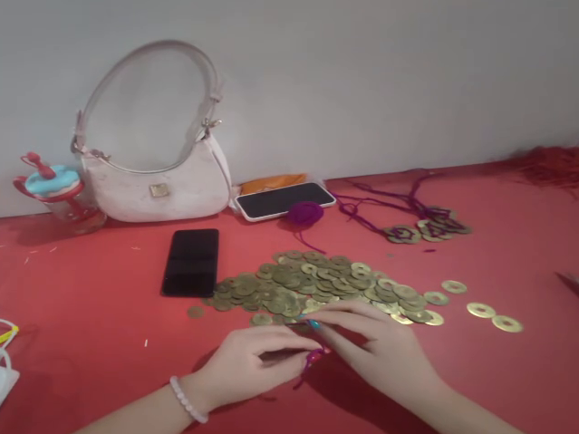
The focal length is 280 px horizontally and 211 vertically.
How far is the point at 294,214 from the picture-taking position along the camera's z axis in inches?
18.73

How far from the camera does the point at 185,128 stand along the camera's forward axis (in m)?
0.446

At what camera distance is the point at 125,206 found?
0.443m

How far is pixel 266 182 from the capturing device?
558 mm

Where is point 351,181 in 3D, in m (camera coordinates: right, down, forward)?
(0.100, -0.079, 0.609)

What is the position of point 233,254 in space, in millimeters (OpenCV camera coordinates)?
(-77, 74, 430)

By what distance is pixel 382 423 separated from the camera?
0.281 m

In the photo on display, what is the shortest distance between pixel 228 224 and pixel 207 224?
37 mm

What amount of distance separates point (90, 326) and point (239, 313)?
0.204 meters

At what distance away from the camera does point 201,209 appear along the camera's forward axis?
470mm

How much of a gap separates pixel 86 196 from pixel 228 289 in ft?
1.051

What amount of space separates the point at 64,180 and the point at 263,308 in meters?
0.390

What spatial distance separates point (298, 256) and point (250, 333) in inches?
7.90

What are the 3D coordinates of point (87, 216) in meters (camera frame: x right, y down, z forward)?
(-0.351, -0.011, 0.438)

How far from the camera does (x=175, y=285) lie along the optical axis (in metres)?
0.372

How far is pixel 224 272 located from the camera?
39.9 cm

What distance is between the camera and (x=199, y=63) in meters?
0.385

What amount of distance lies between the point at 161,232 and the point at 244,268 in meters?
0.176
